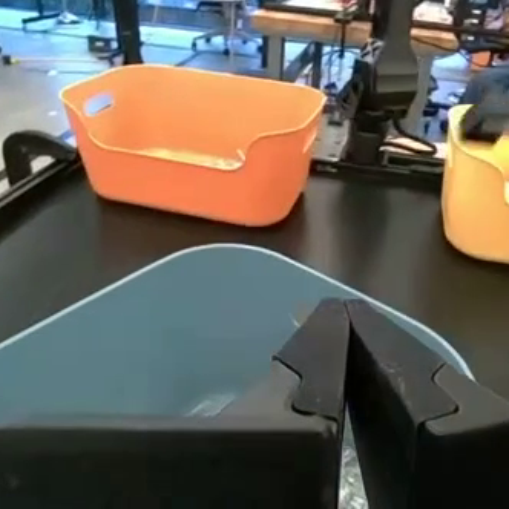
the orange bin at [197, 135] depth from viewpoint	26.9 in
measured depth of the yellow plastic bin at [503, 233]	19.8 in
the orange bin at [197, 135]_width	10.2 in
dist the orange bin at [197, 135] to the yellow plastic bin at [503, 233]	16.3 in
